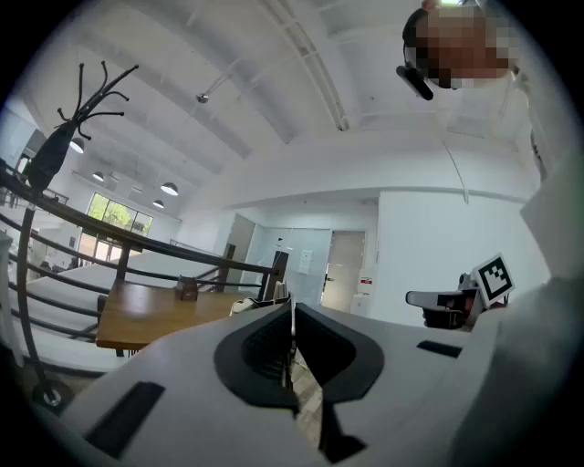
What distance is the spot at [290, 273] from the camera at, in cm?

402

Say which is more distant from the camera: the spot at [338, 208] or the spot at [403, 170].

spot at [338, 208]

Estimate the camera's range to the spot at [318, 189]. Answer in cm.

186

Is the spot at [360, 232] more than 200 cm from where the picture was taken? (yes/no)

Yes.

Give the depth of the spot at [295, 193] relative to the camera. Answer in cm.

207

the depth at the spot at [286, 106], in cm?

197

